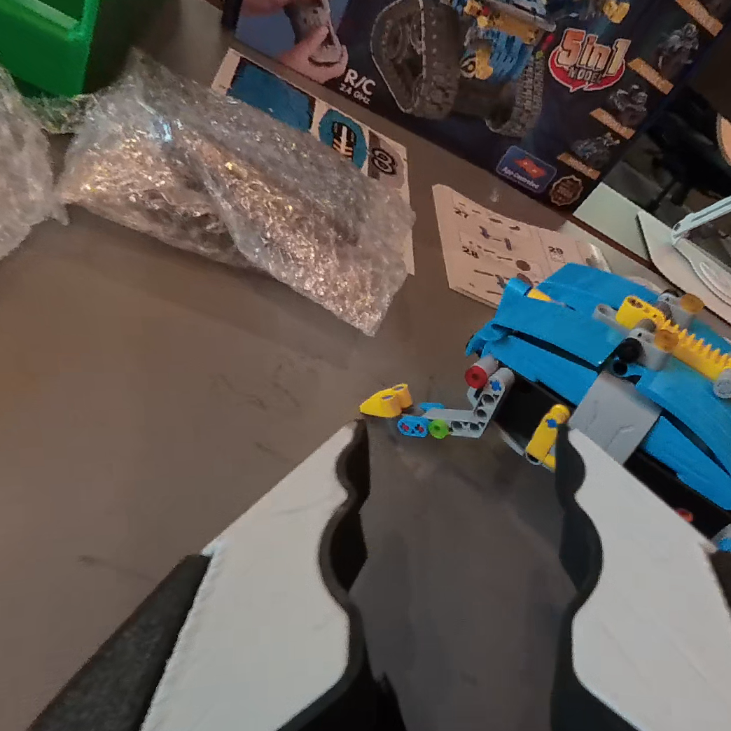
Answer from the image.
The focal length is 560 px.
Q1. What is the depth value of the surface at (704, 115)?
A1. 232.3 cm

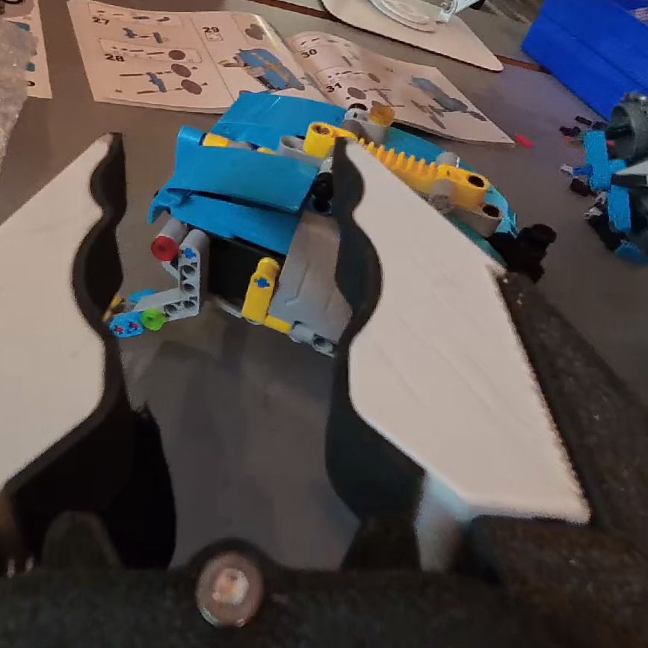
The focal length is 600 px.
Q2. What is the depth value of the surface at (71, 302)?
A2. 8.3 cm

